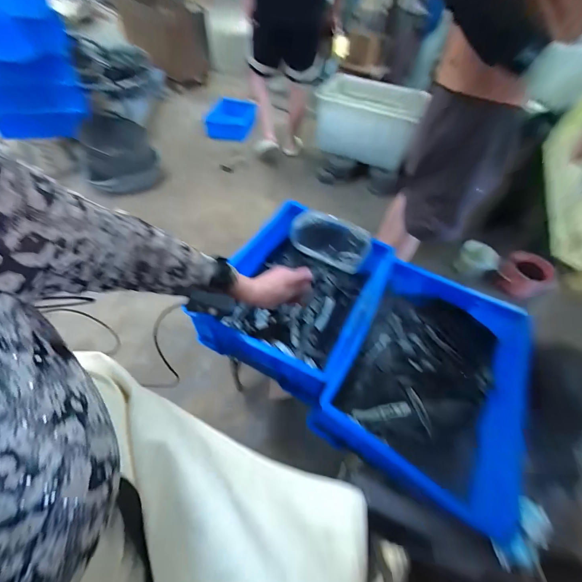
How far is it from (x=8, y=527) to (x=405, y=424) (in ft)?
1.776

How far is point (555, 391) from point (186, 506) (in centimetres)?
59.3

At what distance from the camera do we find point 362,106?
6.292ft

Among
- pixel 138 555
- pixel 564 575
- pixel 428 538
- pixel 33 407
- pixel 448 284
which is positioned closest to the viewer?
pixel 33 407

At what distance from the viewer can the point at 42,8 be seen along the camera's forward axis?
5.065ft

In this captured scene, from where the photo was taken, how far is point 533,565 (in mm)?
364

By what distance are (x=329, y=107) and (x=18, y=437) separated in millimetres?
2465

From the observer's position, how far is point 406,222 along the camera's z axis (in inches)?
44.18

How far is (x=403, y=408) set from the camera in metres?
0.544

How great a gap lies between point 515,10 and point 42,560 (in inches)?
48.13

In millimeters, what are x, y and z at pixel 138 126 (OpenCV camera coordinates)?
(-1001, -1076, 1869)

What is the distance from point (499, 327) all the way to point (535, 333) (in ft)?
0.190

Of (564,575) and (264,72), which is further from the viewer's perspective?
(264,72)

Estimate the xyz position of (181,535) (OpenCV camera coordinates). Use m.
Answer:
(-0.109, 0.243, 0.280)

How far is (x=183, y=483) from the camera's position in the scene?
307mm

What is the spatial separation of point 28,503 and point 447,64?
132.2 centimetres

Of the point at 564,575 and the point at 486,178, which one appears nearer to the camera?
the point at 564,575

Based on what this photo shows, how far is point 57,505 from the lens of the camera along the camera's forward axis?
0.509ft

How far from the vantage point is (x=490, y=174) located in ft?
2.737

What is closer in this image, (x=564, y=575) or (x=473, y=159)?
(x=564, y=575)

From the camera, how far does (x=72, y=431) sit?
0.176 metres

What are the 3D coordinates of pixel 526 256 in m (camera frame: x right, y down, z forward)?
(1.246, -0.184, 1.522)

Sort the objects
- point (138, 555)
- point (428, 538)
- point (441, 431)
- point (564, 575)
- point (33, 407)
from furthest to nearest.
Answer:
1. point (441, 431)
2. point (428, 538)
3. point (564, 575)
4. point (138, 555)
5. point (33, 407)
